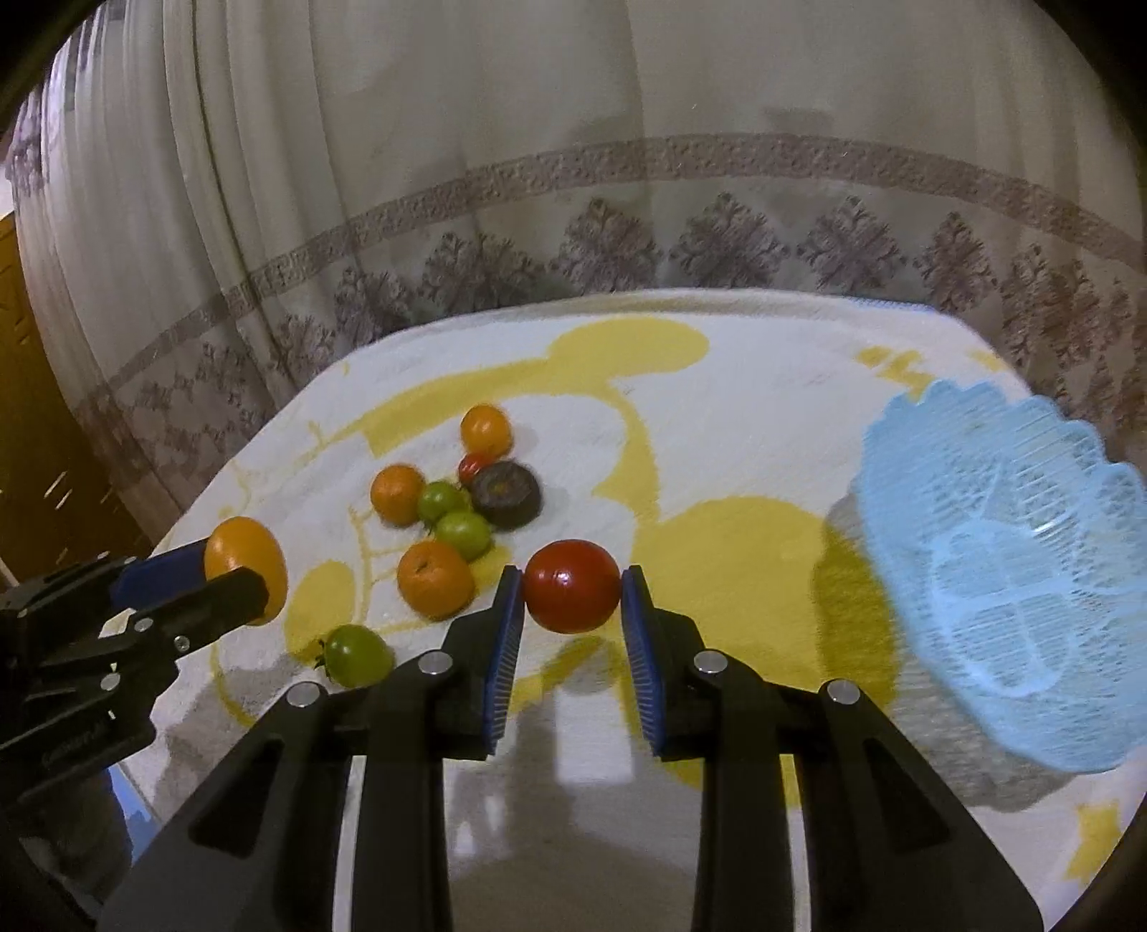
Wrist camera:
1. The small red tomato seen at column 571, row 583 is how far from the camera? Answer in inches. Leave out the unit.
4.7
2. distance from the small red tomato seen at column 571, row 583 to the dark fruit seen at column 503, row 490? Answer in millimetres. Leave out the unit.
136
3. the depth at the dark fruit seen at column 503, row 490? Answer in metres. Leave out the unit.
0.249
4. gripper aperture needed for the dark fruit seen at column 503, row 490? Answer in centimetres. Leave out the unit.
4.1
